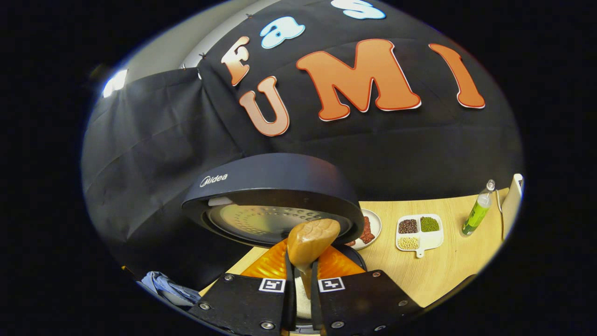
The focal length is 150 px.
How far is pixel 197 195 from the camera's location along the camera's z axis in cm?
10.1

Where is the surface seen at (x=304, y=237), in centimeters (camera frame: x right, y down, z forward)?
(0.4, 5.3, 9.4)

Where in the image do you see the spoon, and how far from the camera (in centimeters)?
(312, 241), 9.2 centimeters

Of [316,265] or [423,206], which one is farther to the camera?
[423,206]

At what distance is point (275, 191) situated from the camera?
0.087 m

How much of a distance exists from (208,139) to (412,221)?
41.32 inches

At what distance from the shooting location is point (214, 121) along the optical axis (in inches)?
29.64

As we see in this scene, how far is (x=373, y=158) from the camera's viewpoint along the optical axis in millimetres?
487

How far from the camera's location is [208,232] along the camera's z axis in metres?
0.789

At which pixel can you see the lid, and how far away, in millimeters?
(275,191), 87 millimeters

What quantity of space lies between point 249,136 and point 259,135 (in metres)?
0.080

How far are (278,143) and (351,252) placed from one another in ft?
1.910

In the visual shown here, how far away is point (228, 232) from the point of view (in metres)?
0.203

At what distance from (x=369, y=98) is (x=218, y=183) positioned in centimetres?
48.0

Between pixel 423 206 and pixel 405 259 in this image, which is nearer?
pixel 405 259

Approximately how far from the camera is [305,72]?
413mm

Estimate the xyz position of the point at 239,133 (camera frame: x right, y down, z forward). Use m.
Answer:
(-0.340, -0.238, 0.767)

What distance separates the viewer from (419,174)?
1.348 ft

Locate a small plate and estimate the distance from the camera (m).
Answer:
(373,228), 0.396 m

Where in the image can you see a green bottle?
[476, 210]
